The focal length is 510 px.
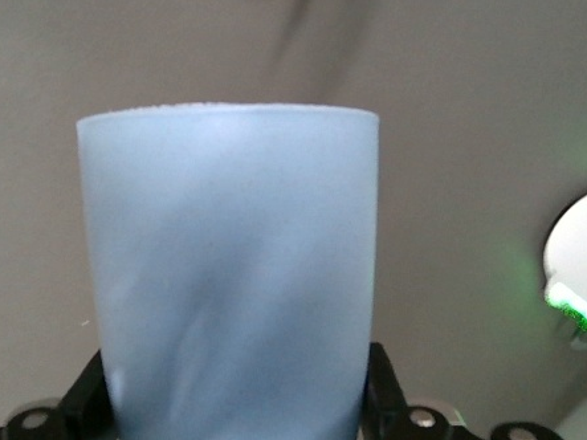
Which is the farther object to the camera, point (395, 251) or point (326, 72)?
point (395, 251)

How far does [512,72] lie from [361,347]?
0.482 metres

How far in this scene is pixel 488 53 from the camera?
515 mm

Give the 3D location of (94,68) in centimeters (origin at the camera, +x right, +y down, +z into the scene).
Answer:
(-17.8, -13.6, 44.2)

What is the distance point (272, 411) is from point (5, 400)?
58.5cm

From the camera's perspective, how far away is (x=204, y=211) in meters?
0.105

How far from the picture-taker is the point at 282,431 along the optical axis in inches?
4.92

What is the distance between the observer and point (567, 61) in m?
0.537

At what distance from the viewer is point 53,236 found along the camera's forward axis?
0.505 meters

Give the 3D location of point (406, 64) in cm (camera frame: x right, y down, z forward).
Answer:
(11.1, -15.4, 50.2)

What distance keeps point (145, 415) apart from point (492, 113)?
513 millimetres

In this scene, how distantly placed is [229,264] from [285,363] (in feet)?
0.093

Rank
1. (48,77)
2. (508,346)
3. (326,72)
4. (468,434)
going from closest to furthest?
1. (468,434)
2. (48,77)
3. (326,72)
4. (508,346)

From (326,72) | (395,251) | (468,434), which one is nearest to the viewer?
(468,434)

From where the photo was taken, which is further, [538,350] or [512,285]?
[538,350]

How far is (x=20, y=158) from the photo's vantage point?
0.464 metres

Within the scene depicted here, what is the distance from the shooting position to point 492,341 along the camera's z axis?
0.695 metres

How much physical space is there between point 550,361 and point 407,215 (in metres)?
0.341

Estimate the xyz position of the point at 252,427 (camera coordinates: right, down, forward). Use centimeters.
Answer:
(-1.0, 4.9, 12.3)

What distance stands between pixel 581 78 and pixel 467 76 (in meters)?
0.133

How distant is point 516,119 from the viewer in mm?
556

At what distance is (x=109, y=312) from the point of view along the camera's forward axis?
0.123 metres

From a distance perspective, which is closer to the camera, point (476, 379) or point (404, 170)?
point (404, 170)
